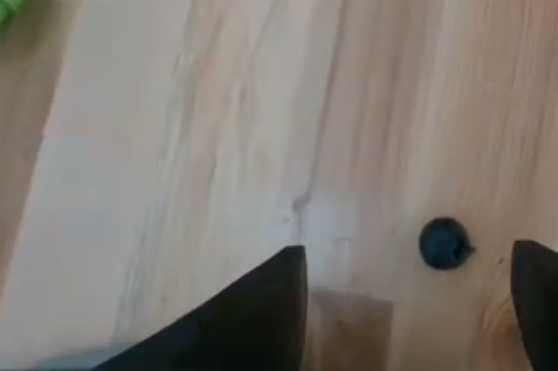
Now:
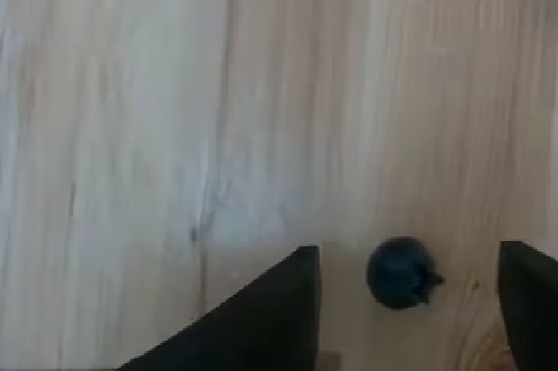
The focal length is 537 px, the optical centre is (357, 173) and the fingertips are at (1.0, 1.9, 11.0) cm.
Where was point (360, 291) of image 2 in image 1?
[413, 254]
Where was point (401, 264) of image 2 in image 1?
[444, 236]
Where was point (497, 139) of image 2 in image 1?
[525, 153]
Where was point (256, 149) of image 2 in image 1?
[345, 148]
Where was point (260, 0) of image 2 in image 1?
[357, 43]
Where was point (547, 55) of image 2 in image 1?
out of view
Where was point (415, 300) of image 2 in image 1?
[453, 263]
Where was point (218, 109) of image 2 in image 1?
[320, 118]
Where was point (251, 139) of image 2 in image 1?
[342, 141]
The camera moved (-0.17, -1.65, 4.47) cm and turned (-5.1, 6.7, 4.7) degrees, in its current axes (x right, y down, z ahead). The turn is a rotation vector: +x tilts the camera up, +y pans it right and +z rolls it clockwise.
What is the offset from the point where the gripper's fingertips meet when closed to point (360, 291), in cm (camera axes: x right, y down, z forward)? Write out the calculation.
In image 1: (413, 254)
Lens distortion: small
With the camera's turn undone = (413, 254) rotated by (5.1, -6.7, -4.7) degrees = (354, 203)
Shift in y = 203 − 291 = -88 px
Pixels from centre = 203 − 173 = 30 px
Depth = (focal length × move down − pixels from centre × move ahead) / shift = (537 × (-1.65) − 30 × 4.47) / (-88) = (-886.05 − 134.1) / (-88) = -1020.15 / (-88) = 11.6 cm
Right of the camera = (x − centre x) × depth / focal length = (360 − 357) × 11.6 / 537 = 0.1 cm
Down from the camera = (y − centre y) × depth / focal length = (291 − 173) × 11.6 / 537 = 2.5 cm
Offset = (right, down, depth) − fingertips = (0.1, 2.5, 11.6) − (1.0, 1.9, 11.0) = (-0.9, 0.6, 0.6) cm
Between the fingers? yes
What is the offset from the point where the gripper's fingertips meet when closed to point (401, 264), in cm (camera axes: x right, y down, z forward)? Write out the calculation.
In image 1: (444, 236)
Lens distortion: small
With the camera's turn undone = (444, 236) rotated by (5.1, -6.7, -4.7) degrees = (383, 183)
Shift in y = 183 − 264 = -81 px
Pixels from centre = 183 − 173 = 10 px
Depth = (focal length × move down − pixels from centre × move ahead) / shift = (537 × (-1.65) − 10 × 4.47) / (-81) = (-886.05 − 44.7) / (-81) = -930.75 / (-81) = 11.5 cm
Right of the camera = (x − centre x) × depth / focal length = (401 − 357) × 11.5 / 537 = 0.9 cm
Down from the camera = (y − centre y) × depth / focal length = (264 − 173) × 11.5 / 537 = 1.9 cm
Offset = (right, down, depth) − fingertips = (0.9, 1.9, 11.5) − (1.0, 1.9, 11.0) = (-0.1, 0.0, 0.5) cm
Between the fingers? yes
